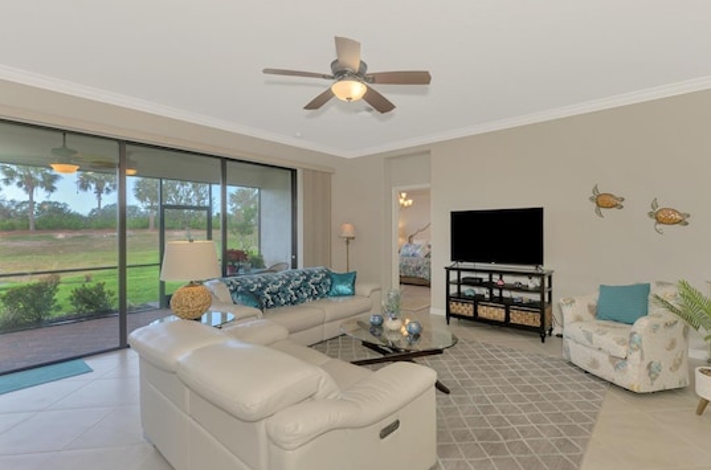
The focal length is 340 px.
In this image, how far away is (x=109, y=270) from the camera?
13.7 ft

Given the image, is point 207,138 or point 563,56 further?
point 207,138

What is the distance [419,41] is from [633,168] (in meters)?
2.95

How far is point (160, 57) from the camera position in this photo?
2.99 m

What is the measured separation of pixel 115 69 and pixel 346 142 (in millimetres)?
3233

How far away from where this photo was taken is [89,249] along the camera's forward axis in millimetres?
4056

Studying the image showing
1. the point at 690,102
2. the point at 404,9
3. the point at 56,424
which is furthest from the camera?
the point at 690,102

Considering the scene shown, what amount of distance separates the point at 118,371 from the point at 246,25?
11.1 feet

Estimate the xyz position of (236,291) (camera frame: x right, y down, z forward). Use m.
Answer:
(-1.30, 0.62, 3.94)

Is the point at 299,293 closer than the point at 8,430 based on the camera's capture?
No

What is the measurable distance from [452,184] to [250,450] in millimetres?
4541

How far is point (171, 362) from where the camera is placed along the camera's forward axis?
172 centimetres

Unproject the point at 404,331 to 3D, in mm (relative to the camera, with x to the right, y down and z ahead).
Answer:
(459, 870, 3104)

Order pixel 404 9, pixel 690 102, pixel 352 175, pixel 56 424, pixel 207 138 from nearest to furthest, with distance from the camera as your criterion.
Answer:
pixel 404 9 → pixel 56 424 → pixel 690 102 → pixel 207 138 → pixel 352 175

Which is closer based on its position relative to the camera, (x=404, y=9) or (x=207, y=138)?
(x=404, y=9)

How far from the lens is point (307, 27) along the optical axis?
2459mm

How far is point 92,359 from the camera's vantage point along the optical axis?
3869mm

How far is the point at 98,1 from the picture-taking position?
2295 mm

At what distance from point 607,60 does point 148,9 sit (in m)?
3.63

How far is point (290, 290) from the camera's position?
4.38 meters

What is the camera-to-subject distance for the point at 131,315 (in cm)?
441

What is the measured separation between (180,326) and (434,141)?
14.5 feet

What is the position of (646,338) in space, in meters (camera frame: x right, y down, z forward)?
(2.36, 0.83, 2.63)
